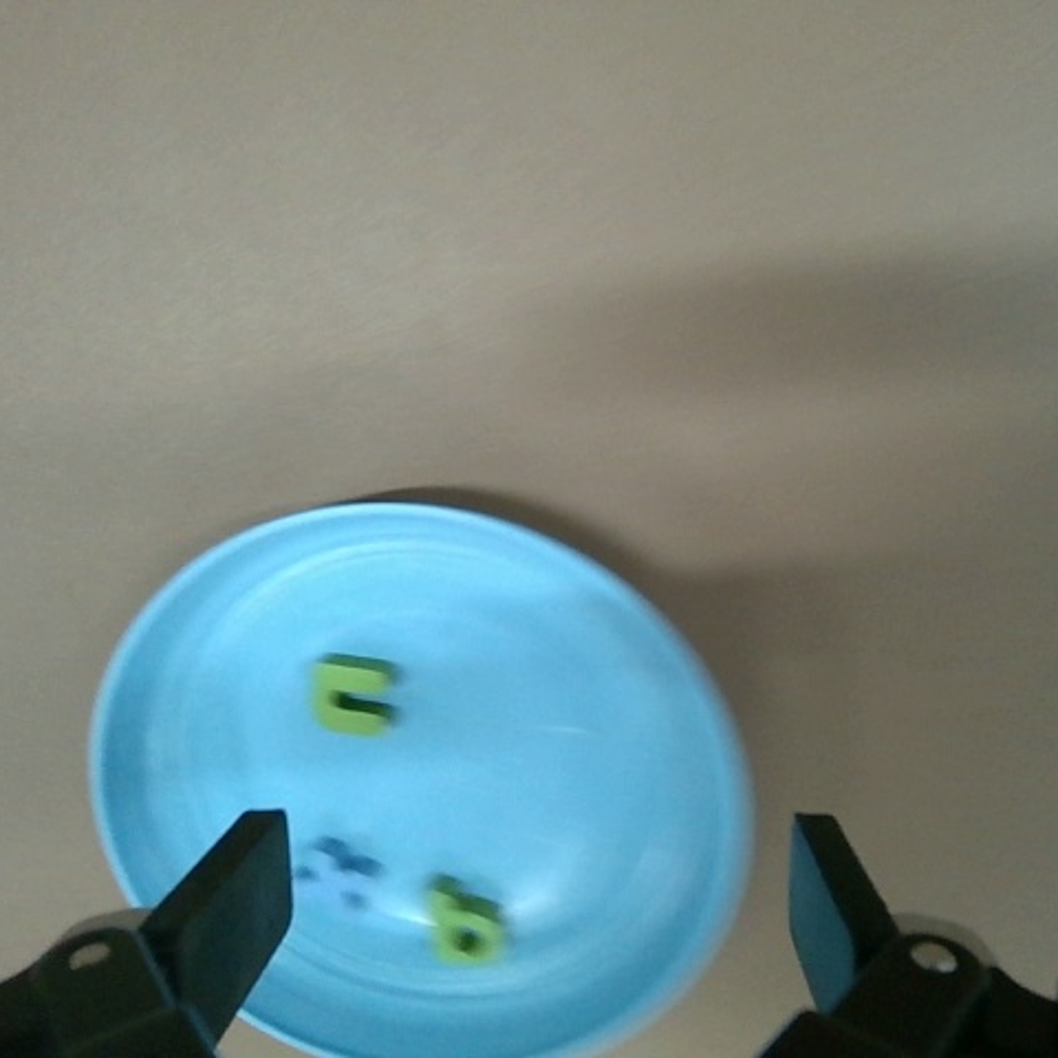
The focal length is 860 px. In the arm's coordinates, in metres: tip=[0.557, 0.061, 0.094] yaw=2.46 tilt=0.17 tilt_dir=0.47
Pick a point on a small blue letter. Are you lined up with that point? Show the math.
Small blue letter: at (338, 873)
Going straight down, the gripper lands at: (582, 663)
Offset right in the image ≈ -0.085 m
Offset up in the image ≈ -0.078 m
Image right, in the arm's axes = (cos(yaw), sin(yaw)) = (cos(2.46), sin(2.46)) = (-0.777, 0.630)
Image up, in the arm's axes = (-sin(yaw), cos(yaw)) = (-0.630, -0.777)
Move = offset right * image right + offset up * image up = -0.085 * (-0.777, 0.630) + (-0.078) * (-0.630, -0.777) = (0.115, 0.007) m
New position = tip + move = (0.557, 0.061) + (0.115, 0.007) = (0.672, 0.068) m
Length of the move = sqrt(0.115^2 + 0.007^2) = 0.115 m
Lined up (within 0.02 m)? 0.115 >= 0.02, so no
